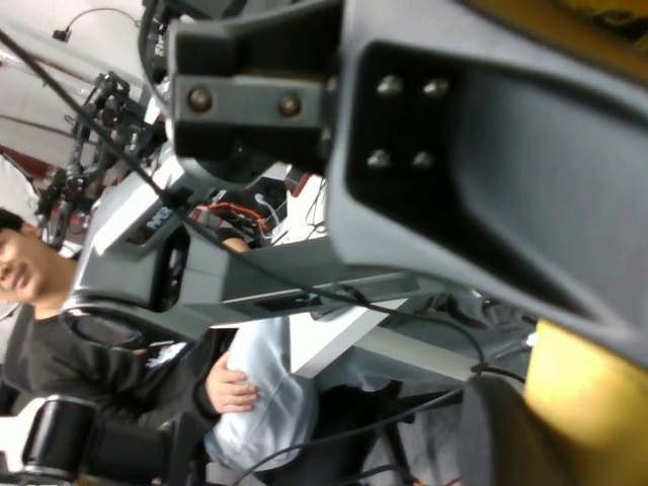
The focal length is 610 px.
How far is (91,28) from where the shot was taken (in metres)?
2.403

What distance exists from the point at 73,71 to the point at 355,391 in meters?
1.906

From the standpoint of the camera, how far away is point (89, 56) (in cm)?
243.9

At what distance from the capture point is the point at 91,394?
122.4 centimetres

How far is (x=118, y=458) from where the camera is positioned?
71.2cm

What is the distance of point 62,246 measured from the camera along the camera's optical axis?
216.3 cm

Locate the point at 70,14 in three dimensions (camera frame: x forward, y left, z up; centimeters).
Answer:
(236.5, 96.0, 92.3)

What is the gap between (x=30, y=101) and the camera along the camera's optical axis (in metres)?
2.542

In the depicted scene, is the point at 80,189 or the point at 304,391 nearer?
the point at 304,391

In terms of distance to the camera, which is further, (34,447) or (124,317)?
(34,447)

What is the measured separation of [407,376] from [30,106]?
2165 millimetres

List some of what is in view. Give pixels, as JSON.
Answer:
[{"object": "seated person", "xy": [62, 335]}]

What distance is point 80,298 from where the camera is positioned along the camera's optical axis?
1.272 ft

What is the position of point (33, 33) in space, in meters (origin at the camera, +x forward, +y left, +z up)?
(2.363, 1.099, 0.850)

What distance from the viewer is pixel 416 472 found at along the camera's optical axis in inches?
60.04

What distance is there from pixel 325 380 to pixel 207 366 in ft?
0.904

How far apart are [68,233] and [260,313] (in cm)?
197.0

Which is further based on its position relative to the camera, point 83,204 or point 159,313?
point 83,204
